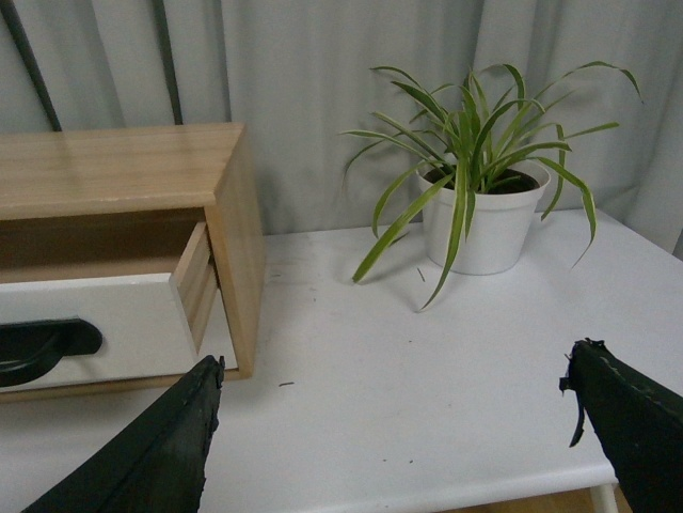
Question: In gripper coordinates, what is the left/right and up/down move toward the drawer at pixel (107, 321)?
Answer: Move the gripper 15.6 centimetres left and 9.6 centimetres down.

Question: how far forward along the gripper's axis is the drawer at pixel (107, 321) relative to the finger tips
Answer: Roughly 13.5 centimetres.

